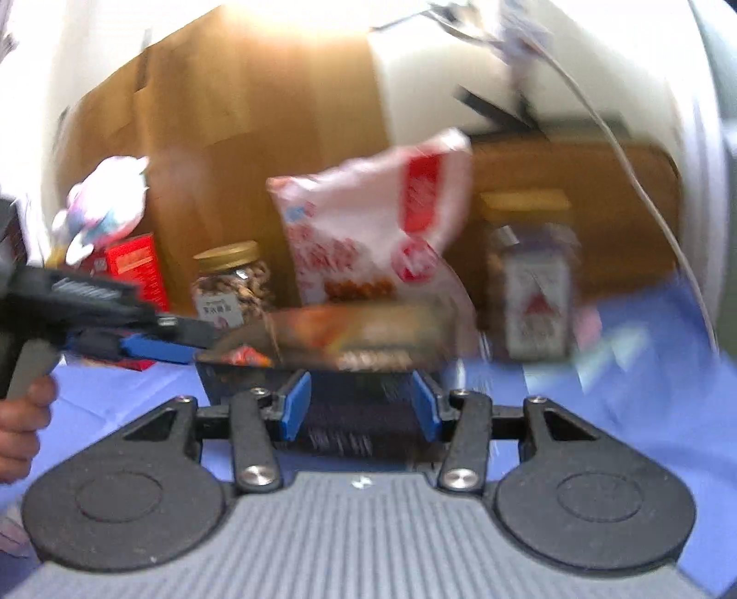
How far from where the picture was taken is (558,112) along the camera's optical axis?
305 millimetres

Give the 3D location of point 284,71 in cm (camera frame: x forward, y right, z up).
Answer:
(36.2, -9.9, 28.9)

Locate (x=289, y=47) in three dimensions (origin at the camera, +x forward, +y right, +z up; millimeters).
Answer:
(347, -92, 322)

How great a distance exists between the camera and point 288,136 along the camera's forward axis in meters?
0.396

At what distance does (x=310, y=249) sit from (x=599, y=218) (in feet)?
1.114

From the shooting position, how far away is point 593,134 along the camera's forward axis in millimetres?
296

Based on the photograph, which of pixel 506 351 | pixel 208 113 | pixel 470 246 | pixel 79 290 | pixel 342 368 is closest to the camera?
pixel 79 290

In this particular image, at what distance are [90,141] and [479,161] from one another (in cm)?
70.7

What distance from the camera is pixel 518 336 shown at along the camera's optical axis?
30.0 centimetres

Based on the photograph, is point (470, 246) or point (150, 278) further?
point (150, 278)

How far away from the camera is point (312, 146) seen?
396 millimetres

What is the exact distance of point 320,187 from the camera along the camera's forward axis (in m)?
0.363

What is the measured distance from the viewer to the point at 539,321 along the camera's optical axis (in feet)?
0.942

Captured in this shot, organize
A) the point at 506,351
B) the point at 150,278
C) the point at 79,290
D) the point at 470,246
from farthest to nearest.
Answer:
the point at 150,278 → the point at 470,246 → the point at 506,351 → the point at 79,290

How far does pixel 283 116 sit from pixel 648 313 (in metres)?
0.512

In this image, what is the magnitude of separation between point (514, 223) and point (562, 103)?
0.619 feet

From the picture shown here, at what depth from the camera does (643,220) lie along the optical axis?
0.991 feet

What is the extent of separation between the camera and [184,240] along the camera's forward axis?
495mm

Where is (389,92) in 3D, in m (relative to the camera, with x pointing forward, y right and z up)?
(0.354, 0.034, 0.243)

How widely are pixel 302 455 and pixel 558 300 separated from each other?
25.9 centimetres

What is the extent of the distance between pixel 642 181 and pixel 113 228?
2.343ft

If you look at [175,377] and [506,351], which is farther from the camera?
[175,377]

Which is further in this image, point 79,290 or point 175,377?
point 175,377
